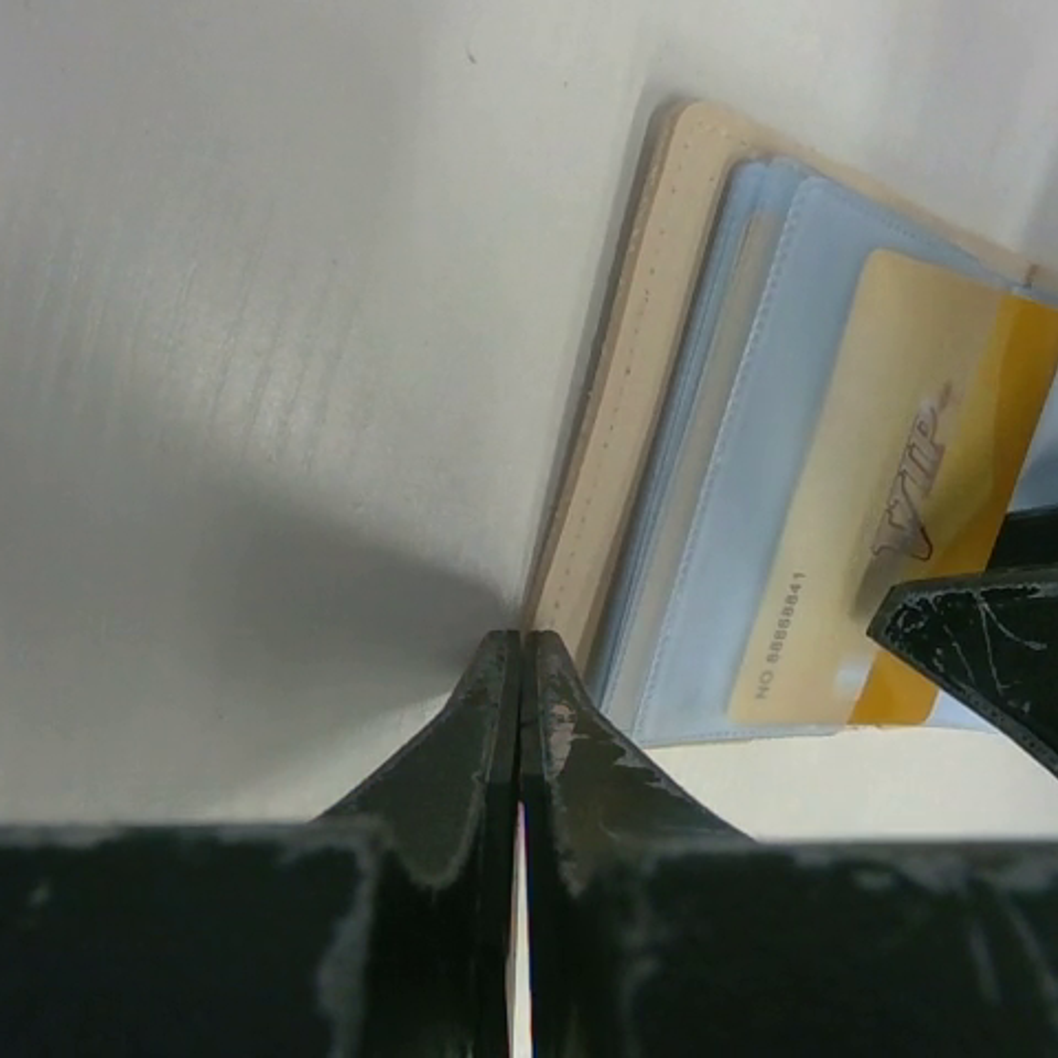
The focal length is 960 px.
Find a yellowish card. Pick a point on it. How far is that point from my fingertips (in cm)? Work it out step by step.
Where the fingertips would meet: pixel (522, 651), depth ≈ 14.9 cm
Yellowish card: pixel (951, 347), depth ≈ 16.8 cm
Forward = object depth − fingertip depth = 16.8 − 14.9 = 1.9 cm
Right of the fingertips ≈ 7.6 cm
Down from the fingertips ≈ -5.1 cm
Total distance = √(forward² + right² + down²) = √(1.9² + 7.6² + (-5.1)²) = 9.3 cm
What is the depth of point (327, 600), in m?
0.131
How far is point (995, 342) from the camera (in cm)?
17.2
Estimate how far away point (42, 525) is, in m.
0.108
